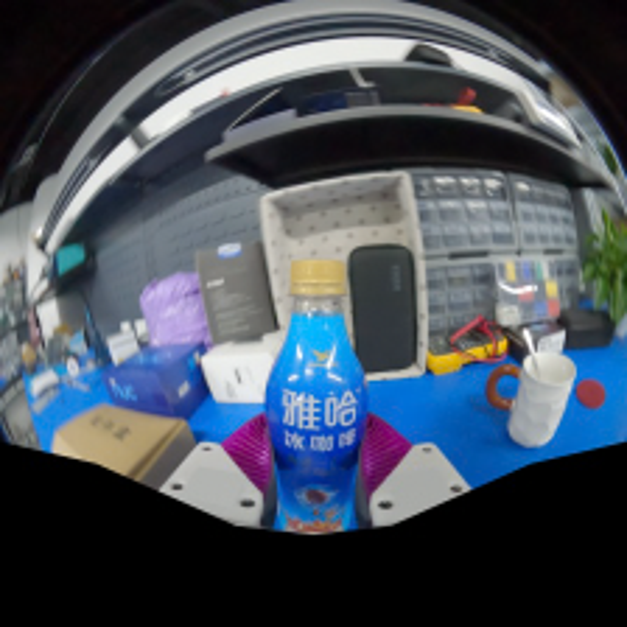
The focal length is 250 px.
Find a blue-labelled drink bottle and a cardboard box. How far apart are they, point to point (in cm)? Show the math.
Blue-labelled drink bottle: pixel (317, 396), depth ≈ 9.3 cm
Cardboard box: pixel (160, 379), depth ≈ 30.4 cm
Offset across the image ≈ 24.2 cm
Depth offset = 30.4 - 9.3 = 21.1 cm
Straight-line distance = sqrt(offset across the image^2 + depth offset^2) = sqrt(24.2^2 + 21.1^2) = 32.1 cm
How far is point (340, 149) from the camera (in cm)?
40.6
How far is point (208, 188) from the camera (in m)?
0.645
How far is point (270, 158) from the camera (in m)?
0.404
